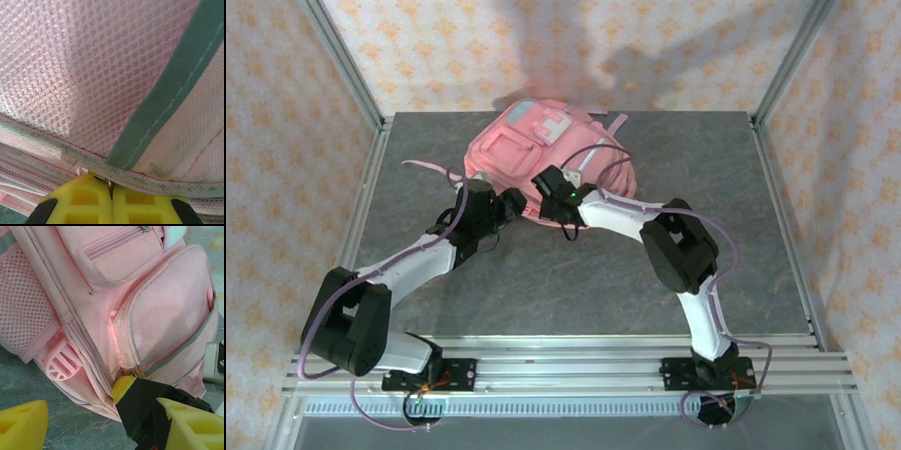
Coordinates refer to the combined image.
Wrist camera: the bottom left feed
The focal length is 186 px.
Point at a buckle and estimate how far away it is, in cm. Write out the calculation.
Position in the image: (62, 365)
Endpoints: (45, 371), (75, 352)
Size in the image = sqrt((75 - 45)^2 + (371 - 352)^2) = 36 px
Actual size: about 3.1 cm
Depth = focal length * actual size / size in the image = 186 * 3.1 / 36 = 16.0 cm
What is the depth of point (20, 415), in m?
0.075
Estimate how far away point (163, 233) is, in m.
0.211
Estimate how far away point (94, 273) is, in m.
0.144
